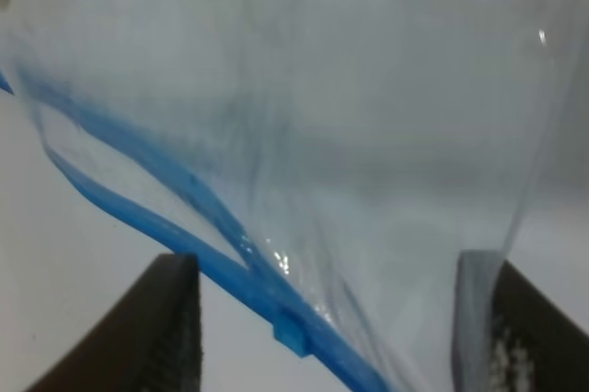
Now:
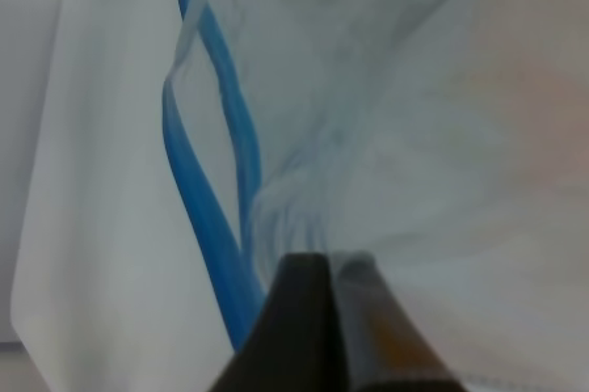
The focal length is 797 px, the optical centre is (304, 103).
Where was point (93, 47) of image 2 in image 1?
out of view
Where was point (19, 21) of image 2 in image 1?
out of view
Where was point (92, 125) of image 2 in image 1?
out of view
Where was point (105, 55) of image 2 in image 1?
out of view
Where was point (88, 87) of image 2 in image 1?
out of view
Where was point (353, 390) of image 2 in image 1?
on the gripper
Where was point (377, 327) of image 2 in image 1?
on the gripper
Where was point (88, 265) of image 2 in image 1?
out of view
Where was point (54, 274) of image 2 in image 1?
out of view
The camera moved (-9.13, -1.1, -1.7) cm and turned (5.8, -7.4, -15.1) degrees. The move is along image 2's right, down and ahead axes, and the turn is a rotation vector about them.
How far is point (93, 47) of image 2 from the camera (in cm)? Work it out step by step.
In image 1: out of view, so can't triangulate
Estimated depth ≈ 63.8 cm
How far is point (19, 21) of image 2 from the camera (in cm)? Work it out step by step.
In image 1: out of view, so can't triangulate
Estimated depth ≈ 77.0 cm
